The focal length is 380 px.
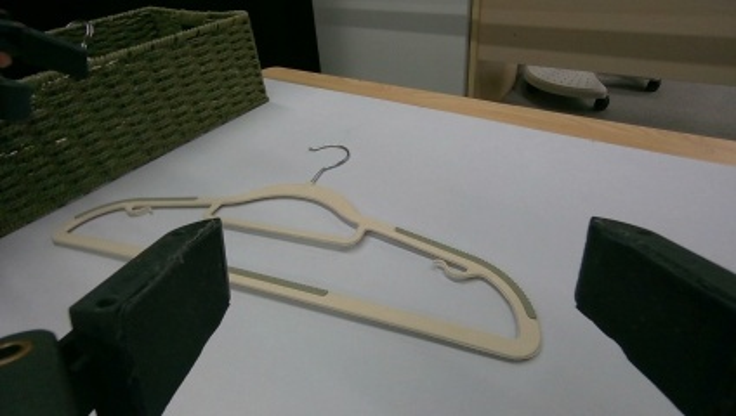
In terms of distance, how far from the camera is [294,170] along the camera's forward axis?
1.302 feet

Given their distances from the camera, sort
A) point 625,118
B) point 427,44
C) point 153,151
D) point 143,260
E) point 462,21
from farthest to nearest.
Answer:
point 625,118 → point 427,44 → point 462,21 → point 153,151 → point 143,260

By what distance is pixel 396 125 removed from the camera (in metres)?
0.456

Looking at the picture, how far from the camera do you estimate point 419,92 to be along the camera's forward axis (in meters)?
0.579

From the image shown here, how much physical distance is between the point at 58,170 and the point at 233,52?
0.241 meters

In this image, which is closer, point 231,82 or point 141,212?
point 141,212

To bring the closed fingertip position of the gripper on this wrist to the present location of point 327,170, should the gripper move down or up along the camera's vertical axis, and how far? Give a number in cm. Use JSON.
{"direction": "up", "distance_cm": 4.5}

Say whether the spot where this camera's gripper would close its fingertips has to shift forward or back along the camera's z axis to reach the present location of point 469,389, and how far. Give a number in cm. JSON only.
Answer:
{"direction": "forward", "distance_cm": 9.0}

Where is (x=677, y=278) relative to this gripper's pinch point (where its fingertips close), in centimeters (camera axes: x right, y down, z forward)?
(4.7, 0.6, -4.5)

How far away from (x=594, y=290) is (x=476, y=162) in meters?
0.300

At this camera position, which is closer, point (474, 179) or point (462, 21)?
point (474, 179)

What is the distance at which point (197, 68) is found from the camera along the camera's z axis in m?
0.455

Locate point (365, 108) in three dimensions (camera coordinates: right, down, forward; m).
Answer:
(-0.003, -0.133, 0.505)

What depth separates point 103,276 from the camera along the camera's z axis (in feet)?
0.982

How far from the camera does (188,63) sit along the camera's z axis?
444 millimetres

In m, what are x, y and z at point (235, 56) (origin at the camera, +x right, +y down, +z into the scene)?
(-0.172, -0.197, 0.489)

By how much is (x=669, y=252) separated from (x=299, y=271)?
0.788 ft

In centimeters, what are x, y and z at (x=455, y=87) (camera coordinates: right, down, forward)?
(36.1, -49.3, 154.3)

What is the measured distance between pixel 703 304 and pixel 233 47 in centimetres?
52.8

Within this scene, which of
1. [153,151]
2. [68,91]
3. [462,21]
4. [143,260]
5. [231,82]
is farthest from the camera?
[462,21]

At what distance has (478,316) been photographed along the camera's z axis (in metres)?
0.237

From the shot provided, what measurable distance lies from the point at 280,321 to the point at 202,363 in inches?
2.04

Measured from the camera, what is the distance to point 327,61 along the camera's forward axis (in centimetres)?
174.2

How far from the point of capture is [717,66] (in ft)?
3.604

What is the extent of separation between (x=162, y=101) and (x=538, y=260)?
1.401ft

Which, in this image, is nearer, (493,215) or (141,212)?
(493,215)

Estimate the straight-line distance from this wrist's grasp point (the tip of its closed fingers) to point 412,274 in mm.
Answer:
165
